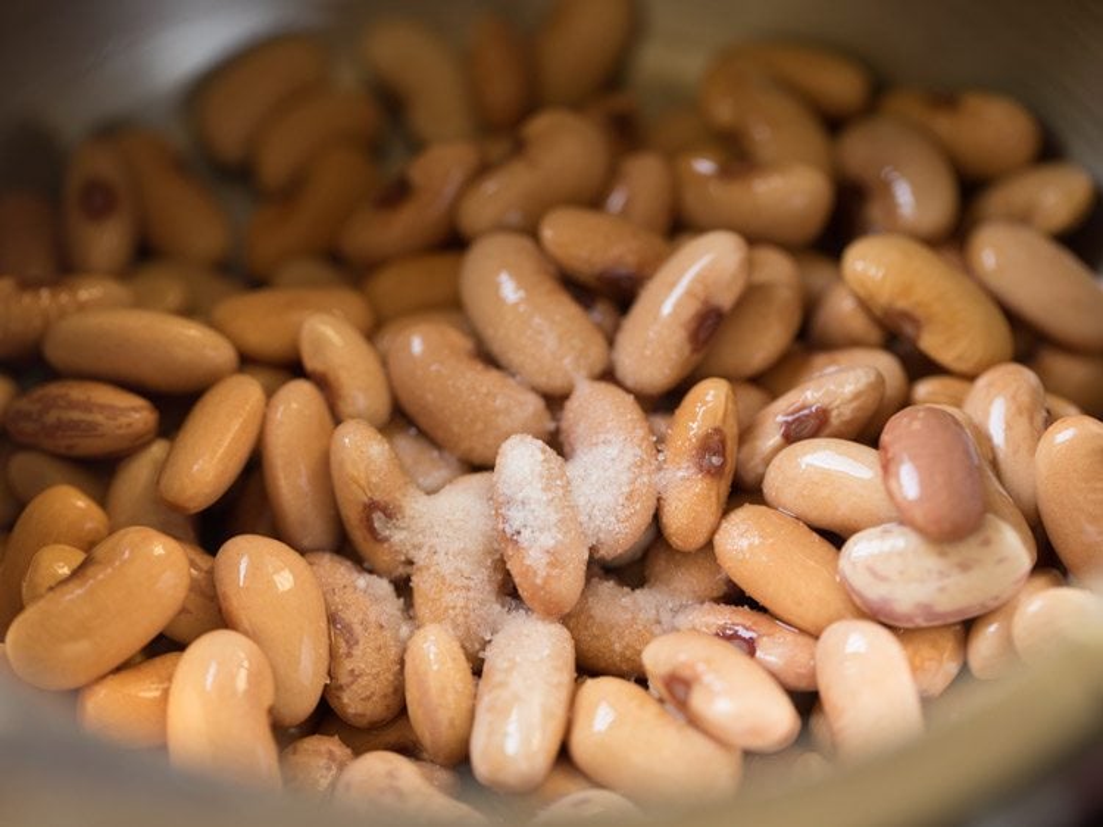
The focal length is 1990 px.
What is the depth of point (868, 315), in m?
0.164
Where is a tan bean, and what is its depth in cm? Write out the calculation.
Location: (140, 349)
Edge pixels: (43, 340), (237, 359)
Span in the image = sqrt((237 - 43)**2 + (359 - 340)**2) = 195 px
True span ~ 1.5 cm
Depth = focal length * true span / span in the image = 1990 * 1.5 / 195 = 15.3 cm
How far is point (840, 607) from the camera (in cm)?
14.1
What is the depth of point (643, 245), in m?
0.163
